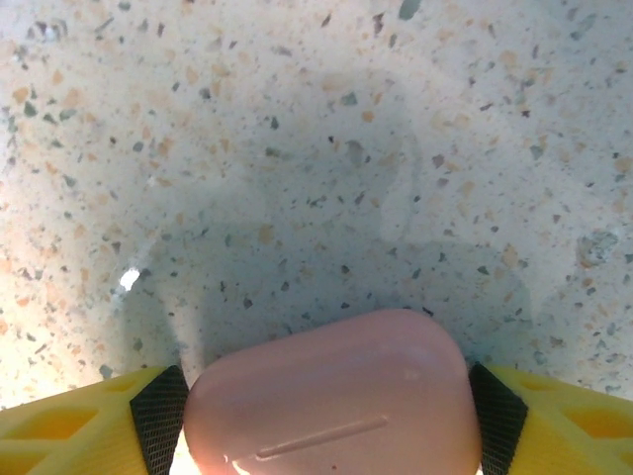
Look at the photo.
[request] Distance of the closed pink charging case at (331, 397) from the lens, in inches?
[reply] About 2.8 in.
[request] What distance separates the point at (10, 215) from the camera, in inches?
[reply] About 3.3 in.
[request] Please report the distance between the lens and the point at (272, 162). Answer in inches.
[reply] About 3.1 in.
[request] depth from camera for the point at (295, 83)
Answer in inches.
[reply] About 3.0 in.
